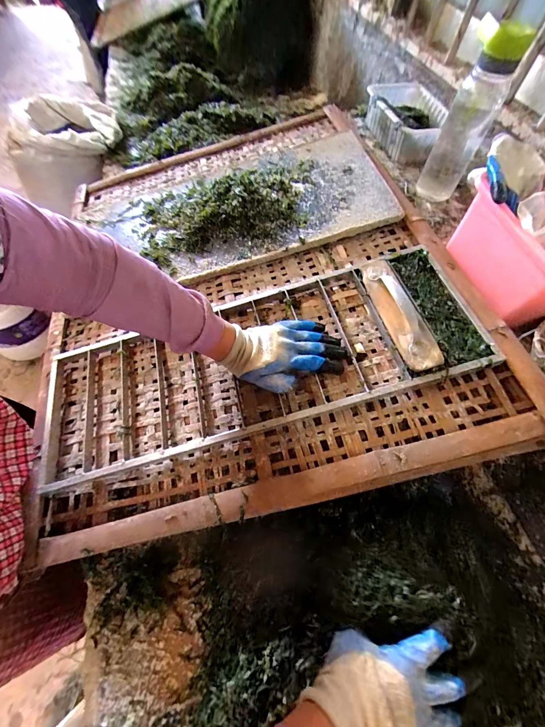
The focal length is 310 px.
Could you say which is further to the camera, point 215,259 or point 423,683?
point 215,259

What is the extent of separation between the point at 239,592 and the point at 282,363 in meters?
0.326

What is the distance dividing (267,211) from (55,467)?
627 mm

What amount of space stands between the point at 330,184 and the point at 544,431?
0.609 metres

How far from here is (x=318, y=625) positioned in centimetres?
38.3

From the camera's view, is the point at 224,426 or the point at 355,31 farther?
the point at 355,31

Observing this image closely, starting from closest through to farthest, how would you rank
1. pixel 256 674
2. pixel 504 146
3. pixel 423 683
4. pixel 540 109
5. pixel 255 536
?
1. pixel 423 683
2. pixel 256 674
3. pixel 255 536
4. pixel 504 146
5. pixel 540 109

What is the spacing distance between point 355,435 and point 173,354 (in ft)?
1.132

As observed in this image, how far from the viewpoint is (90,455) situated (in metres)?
0.497

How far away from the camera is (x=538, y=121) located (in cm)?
60.8

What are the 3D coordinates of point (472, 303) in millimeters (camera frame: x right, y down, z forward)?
(323, -97, 501)

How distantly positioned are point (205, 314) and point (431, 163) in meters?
0.708

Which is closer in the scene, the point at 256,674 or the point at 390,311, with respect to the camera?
the point at 256,674

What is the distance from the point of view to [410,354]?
0.457m

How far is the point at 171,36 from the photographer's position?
1618 mm

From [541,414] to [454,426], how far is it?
10.7 centimetres

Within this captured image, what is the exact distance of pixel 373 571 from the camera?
0.382 meters

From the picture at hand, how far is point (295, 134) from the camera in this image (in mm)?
848

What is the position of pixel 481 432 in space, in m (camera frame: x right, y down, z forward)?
(0.280, 0.093, 0.415)

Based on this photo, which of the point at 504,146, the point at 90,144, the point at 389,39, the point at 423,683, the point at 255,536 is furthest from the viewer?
the point at 90,144

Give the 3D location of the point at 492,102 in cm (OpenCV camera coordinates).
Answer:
(41.4, -49.1, 58.3)

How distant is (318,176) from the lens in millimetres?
704

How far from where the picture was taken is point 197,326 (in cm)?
41.7
